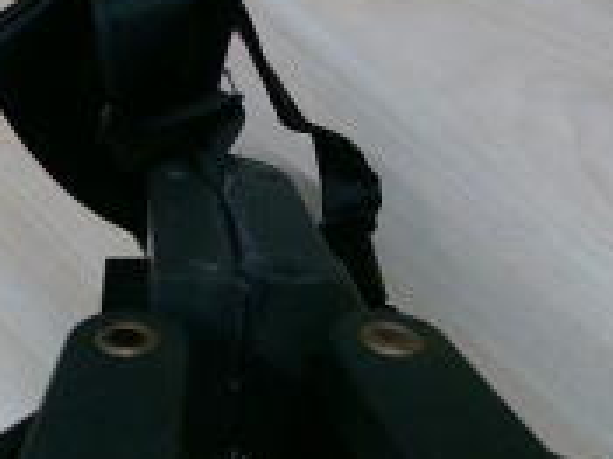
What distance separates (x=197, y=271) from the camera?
7.9 centimetres

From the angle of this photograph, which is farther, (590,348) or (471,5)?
(471,5)

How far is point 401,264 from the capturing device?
0.688 ft

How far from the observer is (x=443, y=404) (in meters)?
0.07

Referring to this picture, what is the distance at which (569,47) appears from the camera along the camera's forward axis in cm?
22.5

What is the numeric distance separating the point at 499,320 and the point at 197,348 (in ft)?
0.45

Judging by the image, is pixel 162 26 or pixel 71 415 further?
pixel 162 26

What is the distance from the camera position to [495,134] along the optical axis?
21.8 cm

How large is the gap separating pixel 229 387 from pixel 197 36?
0.175ft

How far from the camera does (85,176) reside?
126mm

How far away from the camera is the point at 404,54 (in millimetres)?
226

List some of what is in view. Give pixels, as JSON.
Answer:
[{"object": "black bow tie", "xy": [141, 57]}]

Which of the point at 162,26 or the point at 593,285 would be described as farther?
the point at 593,285

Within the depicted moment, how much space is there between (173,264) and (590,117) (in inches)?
6.61

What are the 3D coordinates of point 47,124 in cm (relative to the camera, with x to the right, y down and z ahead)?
(-4.1, -1.7, 11.6)

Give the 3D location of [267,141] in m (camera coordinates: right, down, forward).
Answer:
(-0.011, -0.025, 0.219)

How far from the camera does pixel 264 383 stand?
8.0 cm

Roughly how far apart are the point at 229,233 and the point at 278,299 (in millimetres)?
14
